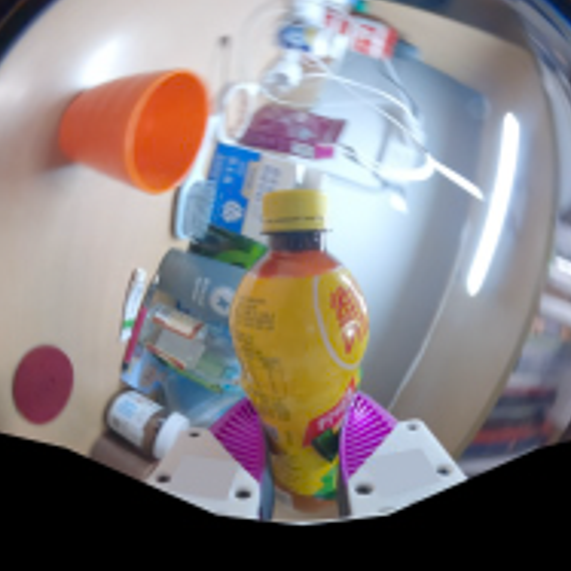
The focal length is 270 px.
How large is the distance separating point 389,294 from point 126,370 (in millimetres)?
552

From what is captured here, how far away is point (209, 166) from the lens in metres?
0.351

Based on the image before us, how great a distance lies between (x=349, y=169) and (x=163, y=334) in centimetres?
51.7

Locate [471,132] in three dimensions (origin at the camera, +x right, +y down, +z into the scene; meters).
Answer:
(0.489, -0.411, 0.487)

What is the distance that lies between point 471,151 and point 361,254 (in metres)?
0.425

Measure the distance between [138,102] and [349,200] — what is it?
544 mm

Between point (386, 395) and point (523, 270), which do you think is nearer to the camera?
point (523, 270)

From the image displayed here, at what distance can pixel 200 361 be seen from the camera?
1.166ft

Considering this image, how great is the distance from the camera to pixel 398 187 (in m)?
0.557

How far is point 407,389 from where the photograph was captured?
0.505 metres

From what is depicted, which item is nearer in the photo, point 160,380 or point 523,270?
point 523,270

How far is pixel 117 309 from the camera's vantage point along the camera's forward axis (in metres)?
0.268

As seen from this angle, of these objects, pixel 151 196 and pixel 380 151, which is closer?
pixel 151 196

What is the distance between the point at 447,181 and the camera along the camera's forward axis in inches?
20.90

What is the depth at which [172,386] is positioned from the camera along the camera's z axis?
1.343 ft

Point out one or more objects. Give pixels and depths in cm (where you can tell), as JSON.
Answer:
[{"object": "orange cup", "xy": [129, 126], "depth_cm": 9.5}, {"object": "counter", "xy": [53, 248]}, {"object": "yellow bottle", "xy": [300, 334]}, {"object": "blue-labelled bottle", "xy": [138, 419], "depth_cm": 27.4}]

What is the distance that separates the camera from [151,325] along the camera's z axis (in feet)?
1.096

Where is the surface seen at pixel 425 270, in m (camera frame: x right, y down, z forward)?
(0.332, -0.036, 0.572)
